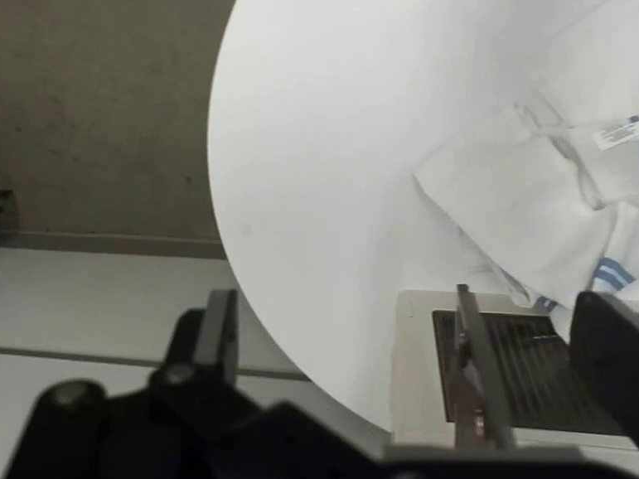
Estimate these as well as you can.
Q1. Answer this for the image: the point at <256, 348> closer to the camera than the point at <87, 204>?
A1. yes

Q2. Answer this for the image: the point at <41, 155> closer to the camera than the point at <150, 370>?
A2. no

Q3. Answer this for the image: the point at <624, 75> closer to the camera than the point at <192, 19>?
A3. yes

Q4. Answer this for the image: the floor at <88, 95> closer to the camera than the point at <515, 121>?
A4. no

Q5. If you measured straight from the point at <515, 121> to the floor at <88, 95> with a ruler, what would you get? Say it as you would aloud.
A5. one hundred eighteen centimetres

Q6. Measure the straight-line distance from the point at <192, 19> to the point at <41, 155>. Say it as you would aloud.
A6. fifty-seven centimetres

